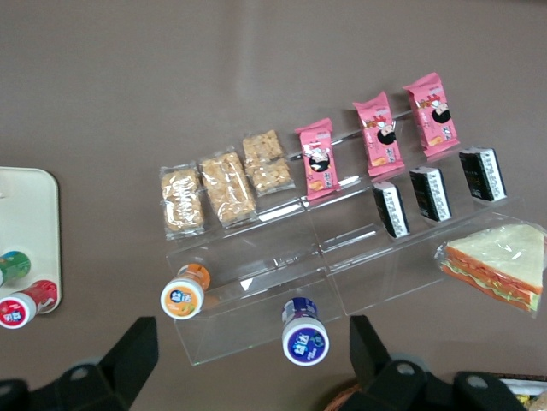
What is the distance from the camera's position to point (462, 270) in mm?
430

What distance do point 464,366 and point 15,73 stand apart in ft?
3.246

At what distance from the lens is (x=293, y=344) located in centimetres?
38.7

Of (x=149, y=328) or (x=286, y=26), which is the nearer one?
(x=149, y=328)

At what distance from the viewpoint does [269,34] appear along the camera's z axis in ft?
1.838

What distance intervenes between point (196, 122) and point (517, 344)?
751 mm

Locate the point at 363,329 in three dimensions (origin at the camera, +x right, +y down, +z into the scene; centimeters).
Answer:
(3.2, 4.6, 12.3)

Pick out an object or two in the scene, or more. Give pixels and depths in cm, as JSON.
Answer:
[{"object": "green gum", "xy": [9, 267], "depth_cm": 55.4}]

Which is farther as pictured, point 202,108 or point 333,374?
point 333,374

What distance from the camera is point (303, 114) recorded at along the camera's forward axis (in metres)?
0.579

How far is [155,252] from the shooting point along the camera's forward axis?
60.5 centimetres

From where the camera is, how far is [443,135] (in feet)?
1.724

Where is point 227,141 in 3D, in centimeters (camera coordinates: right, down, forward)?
(-8.7, -11.3, 58.2)

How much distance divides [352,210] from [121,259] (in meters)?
0.434

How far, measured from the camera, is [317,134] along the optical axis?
518 millimetres

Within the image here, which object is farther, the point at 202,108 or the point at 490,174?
the point at 202,108

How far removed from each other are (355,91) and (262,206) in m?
0.261

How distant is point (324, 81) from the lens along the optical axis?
1.878 feet
